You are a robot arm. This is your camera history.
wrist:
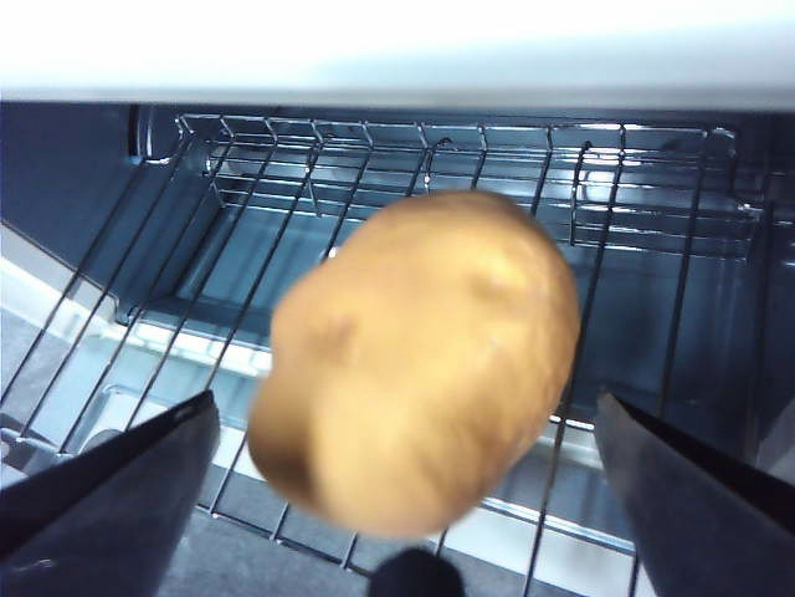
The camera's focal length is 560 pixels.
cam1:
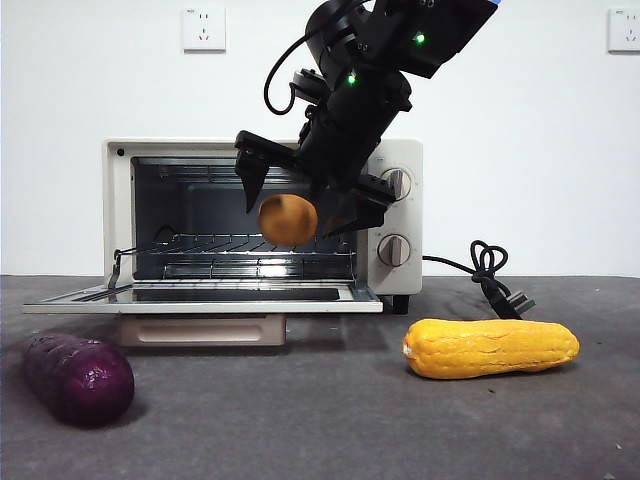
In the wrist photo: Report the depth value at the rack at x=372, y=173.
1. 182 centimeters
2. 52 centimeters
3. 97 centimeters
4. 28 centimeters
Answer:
4.
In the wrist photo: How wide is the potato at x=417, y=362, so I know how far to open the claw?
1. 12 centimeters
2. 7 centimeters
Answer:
2.
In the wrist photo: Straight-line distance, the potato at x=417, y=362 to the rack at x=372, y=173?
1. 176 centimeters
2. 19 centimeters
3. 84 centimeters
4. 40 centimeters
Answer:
2.
